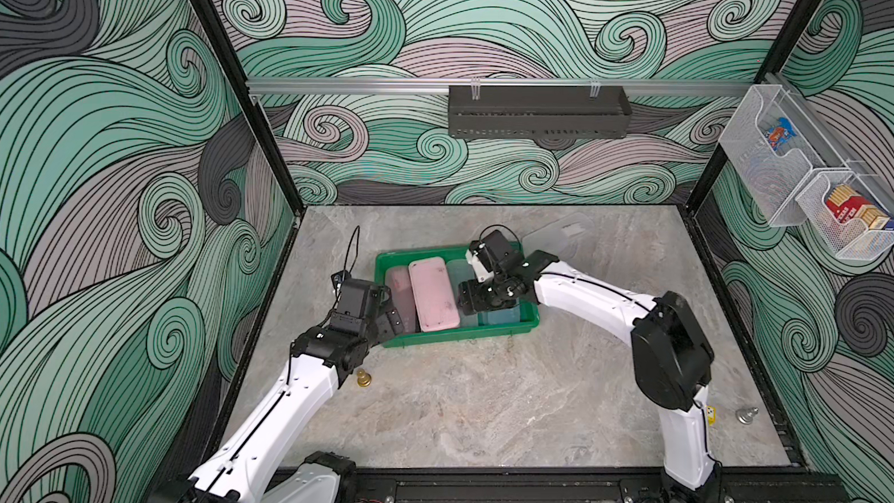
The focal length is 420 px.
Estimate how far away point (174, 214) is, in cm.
77.1
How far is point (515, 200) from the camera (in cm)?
125.7
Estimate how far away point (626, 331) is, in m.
0.538
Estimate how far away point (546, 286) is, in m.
0.635
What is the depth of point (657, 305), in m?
0.540
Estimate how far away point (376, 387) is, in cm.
89.2
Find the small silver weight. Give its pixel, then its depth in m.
(743, 415), 0.831 m
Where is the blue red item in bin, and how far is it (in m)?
(777, 136), 0.856 m
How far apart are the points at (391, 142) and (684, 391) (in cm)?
89.6
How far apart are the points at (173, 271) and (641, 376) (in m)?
0.819
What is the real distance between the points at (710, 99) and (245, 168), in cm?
114.9
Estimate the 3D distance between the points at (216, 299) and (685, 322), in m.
0.903
